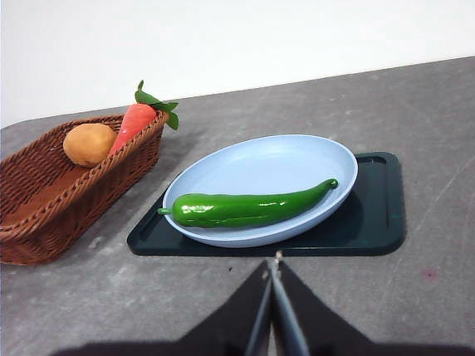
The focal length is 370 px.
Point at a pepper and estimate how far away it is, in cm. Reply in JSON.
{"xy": [205, 211], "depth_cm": 33.3}
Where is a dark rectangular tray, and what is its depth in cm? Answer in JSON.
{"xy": [366, 227], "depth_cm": 32.6}
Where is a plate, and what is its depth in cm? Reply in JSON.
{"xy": [288, 162], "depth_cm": 43.5}
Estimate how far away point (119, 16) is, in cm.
72.5
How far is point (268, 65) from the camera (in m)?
0.722
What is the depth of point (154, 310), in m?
0.300
